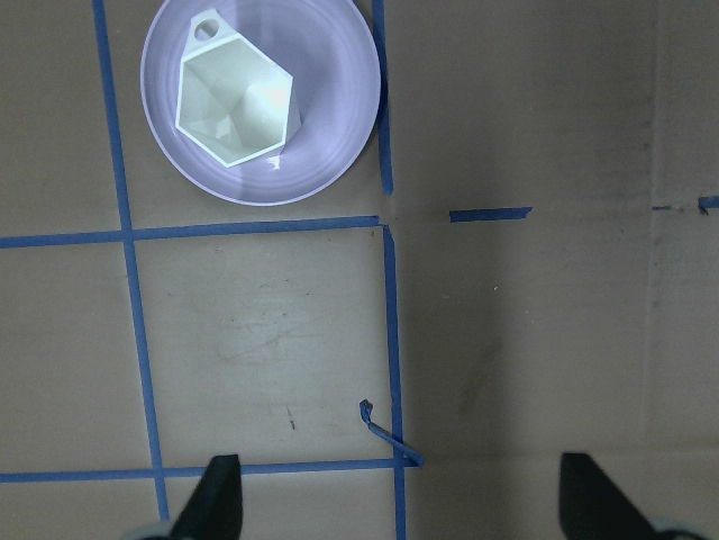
distance from the point at (x=92, y=378) to the cup located at (x=234, y=106): 29 cm
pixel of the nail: not visible
